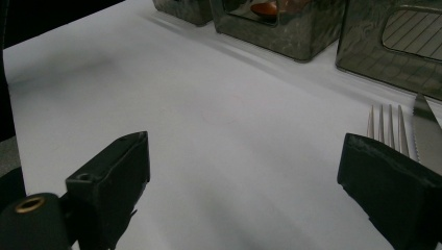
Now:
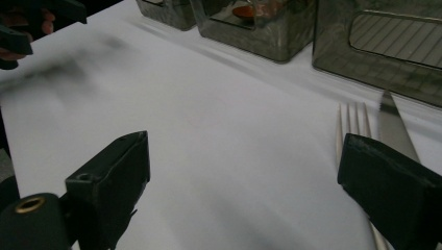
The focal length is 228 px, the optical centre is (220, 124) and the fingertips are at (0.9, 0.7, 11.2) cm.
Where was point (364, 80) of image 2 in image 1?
[393, 83]
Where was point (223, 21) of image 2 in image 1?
[243, 17]
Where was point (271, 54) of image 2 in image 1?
[292, 53]
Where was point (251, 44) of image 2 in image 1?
[271, 41]
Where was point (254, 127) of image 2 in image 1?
[273, 127]
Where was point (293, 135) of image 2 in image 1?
[316, 138]
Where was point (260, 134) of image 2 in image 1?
[279, 135]
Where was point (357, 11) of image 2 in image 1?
[394, 7]
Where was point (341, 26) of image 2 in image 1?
[371, 23]
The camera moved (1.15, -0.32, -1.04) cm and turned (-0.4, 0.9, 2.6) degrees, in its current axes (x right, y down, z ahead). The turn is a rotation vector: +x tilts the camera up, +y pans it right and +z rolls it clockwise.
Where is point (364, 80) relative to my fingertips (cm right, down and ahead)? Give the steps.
Match in image 1: (393, 83)
Lens distortion: small
Without the rotation = (393, 83) rotated by (0.4, -0.9, -2.6) degrees = (386, 74)
Parallax in x = 386 - 364 = 22 px
Pixels from centre = 386 - 220 = 166 px
Depth = (focal length * move right - pixels from centre * move ahead) / parallax = (228 * 1.15 - 166 * (-1.04)) / 22 = (262.2 - (-172.64)) / 22 = 434.84 / 22 = 19.8 cm
Right of the camera = (x - centre x) * depth / focal length = (364 - 220) * 19.8 / 228 = 12.5 cm
Down from the camera = (y - centre y) * depth / focal length = (80 - 124) * 19.8 / 228 = -3.8 cm
From the fingertips = (right, down, depth) - fingertips = (12.5, -3.8, 19.8) - (0.9, 0.7, 11.2) = (11.6, -4.5, 8.6) cm
Between the fingers? no
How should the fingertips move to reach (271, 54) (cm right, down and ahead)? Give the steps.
Match in image 1: (292, 53)
Lens distortion: small
Without the rotation = (292, 53) rotated by (0.4, -0.9, -2.6) degrees = (285, 48)
Parallax in x = 285 - 271 = 14 px
Pixels from centre = 285 - 220 = 65 px
Depth = (focal length * move right - pixels from centre * move ahead) / parallax = (228 * 1.15 - 65 * (-1.04)) / 14 = (262.2 - (-67.6)) / 14 = 329.8 / 14 = 23.6 cm
Right of the camera = (x - centre x) * depth / focal length = (271 - 220) * 23.6 / 228 = 5.3 cm
Down from the camera = (y - centre y) * depth / focal length = (54 - 124) * 23.6 / 228 = -7.2 cm
From the fingertips = (right, down, depth) - fingertips = (5.3, -7.2, 23.6) - (0.9, 0.7, 11.2) = (4.4, -7.9, 12.4) cm
Between the fingers? no
